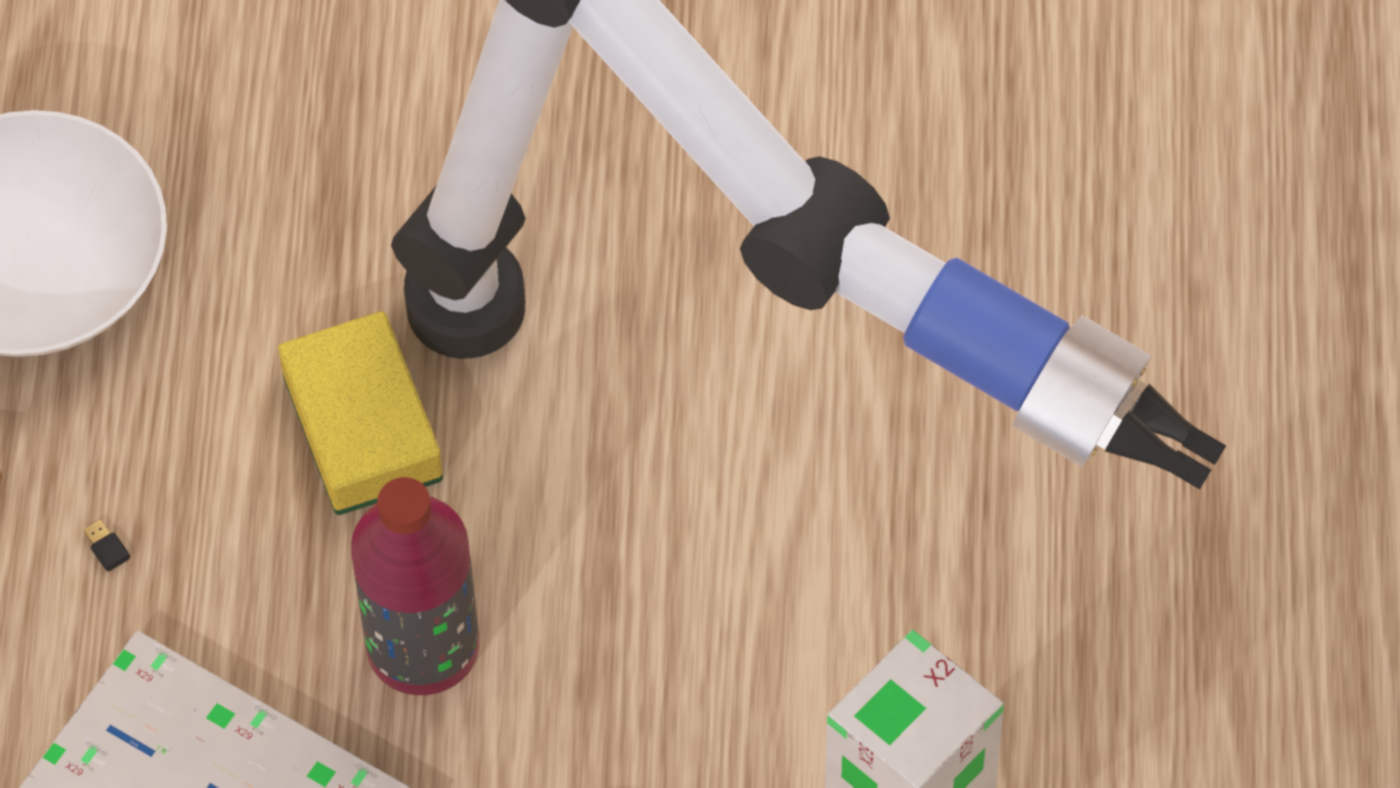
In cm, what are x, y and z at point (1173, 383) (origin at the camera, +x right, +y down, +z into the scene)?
(29.2, -0.6, 315.7)

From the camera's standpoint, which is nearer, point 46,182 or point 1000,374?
point 1000,374

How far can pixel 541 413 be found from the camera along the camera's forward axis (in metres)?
3.151

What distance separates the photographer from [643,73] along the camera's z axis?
2.732 meters

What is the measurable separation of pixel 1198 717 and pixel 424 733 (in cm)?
46.1

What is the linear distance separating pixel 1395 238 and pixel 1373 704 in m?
0.323

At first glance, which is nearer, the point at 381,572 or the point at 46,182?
the point at 381,572

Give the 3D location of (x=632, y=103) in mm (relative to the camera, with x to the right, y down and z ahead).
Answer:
(-43, -185, 3258)

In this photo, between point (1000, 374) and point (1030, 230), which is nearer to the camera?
point (1000, 374)

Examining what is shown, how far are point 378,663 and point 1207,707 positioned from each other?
0.494m

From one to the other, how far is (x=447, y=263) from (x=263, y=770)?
0.322m

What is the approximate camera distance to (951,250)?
3.204 m

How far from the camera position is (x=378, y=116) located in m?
3.255

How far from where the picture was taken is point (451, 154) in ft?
9.790

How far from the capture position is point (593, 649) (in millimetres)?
3074

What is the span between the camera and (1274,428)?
10.304 feet

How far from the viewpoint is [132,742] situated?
3.024 meters
